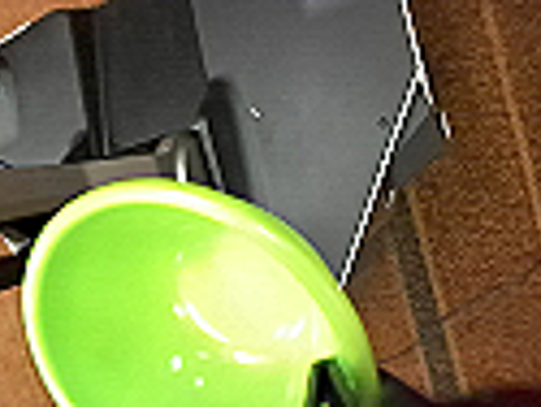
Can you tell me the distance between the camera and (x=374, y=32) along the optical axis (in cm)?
39.7

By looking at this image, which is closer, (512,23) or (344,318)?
(344,318)

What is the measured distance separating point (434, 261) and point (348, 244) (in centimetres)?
35.8

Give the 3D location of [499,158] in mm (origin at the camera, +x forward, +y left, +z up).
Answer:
(628, -377, 75)

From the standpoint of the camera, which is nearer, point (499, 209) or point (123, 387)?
point (123, 387)

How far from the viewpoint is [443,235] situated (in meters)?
0.67

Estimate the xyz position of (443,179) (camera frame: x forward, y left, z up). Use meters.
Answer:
(0.659, -0.296, 0.041)

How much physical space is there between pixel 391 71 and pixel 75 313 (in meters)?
0.35

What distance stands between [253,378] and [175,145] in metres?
0.35

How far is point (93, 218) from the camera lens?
137 millimetres

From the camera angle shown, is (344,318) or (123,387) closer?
(344,318)

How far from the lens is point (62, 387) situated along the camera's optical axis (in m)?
0.14

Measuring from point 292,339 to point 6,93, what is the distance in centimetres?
60.9

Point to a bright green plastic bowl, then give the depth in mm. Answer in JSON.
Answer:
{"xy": [183, 305], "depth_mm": 164}

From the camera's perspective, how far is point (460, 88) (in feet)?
2.08

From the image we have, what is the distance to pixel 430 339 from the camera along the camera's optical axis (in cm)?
70.3

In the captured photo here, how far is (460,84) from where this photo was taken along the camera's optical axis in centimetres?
63.2

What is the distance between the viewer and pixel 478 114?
63.0 centimetres
